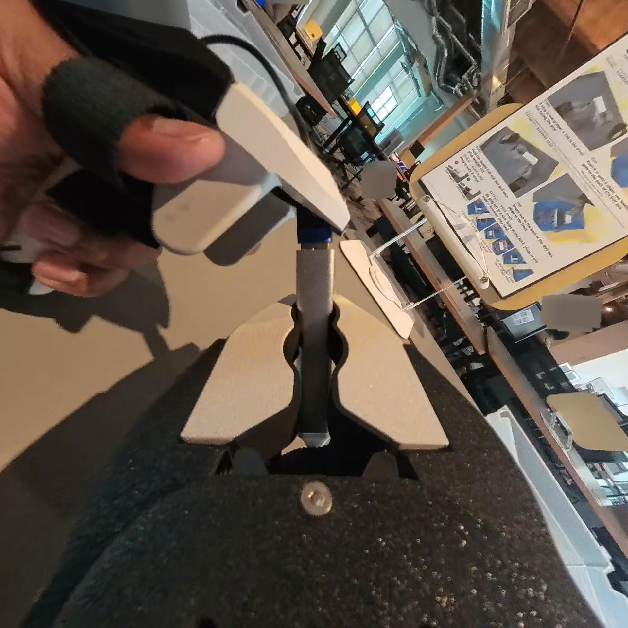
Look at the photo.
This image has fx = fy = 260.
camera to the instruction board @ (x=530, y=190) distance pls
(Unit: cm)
47.1 cm
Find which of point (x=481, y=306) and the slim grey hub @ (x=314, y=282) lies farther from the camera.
point (x=481, y=306)
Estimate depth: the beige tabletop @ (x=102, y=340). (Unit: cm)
14.8 cm
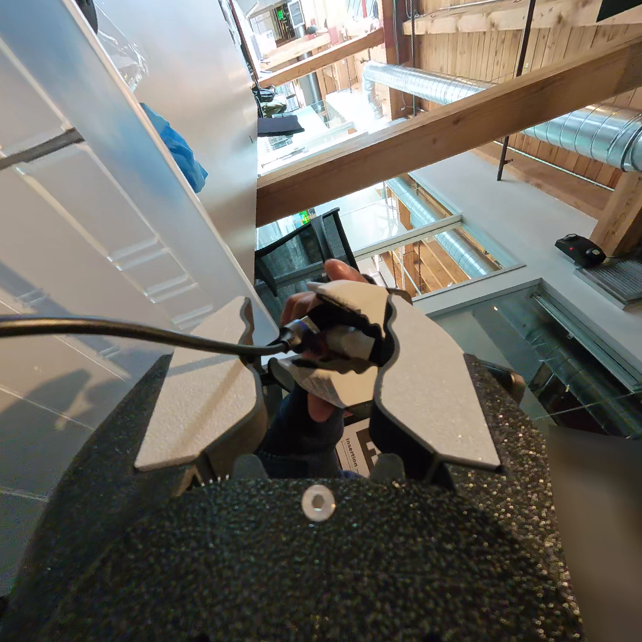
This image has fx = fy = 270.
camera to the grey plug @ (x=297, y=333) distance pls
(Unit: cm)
14.7 cm
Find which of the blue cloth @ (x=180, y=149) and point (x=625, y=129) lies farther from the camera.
point (x=625, y=129)
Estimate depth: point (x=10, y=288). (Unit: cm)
12.7 cm
